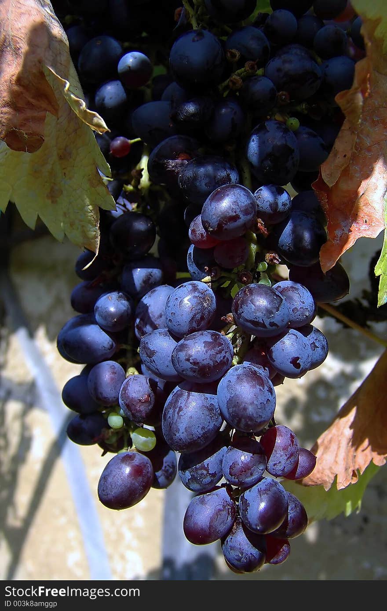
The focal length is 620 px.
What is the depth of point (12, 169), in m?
0.246
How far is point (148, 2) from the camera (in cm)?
24.2
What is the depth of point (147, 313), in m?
0.233
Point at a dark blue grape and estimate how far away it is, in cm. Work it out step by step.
Position in the image: (246, 398)
Endpoints: (237, 365), (255, 430)
Size in the image = sqrt((255 - 237)**2 + (430 - 365)**2) = 67 px
Real size ~ 2.2 cm
Distance = focal length * real size / size in the image = 620 * 2.2 / 67 = 20.4 cm
